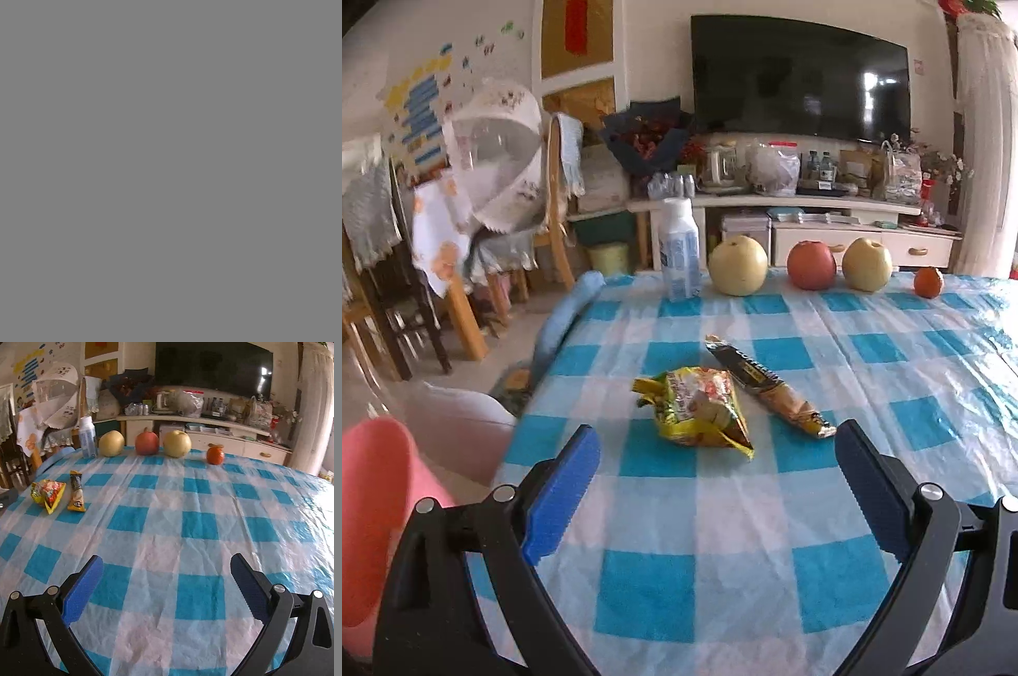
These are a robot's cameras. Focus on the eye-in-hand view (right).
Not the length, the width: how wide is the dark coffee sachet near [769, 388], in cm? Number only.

2.7

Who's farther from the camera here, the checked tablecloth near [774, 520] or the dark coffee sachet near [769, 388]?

dark coffee sachet

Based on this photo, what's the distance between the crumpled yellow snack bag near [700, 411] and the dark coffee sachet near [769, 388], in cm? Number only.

7.4

